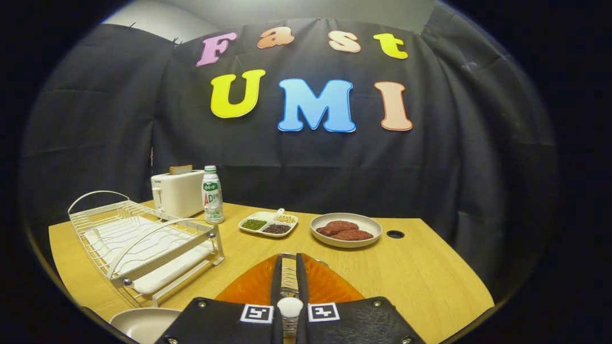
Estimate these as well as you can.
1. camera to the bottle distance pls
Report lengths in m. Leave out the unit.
0.476
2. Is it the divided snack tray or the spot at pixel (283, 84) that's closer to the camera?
divided snack tray
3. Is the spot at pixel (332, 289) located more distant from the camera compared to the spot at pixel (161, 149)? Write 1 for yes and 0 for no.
0
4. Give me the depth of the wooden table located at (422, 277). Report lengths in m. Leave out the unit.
0.227
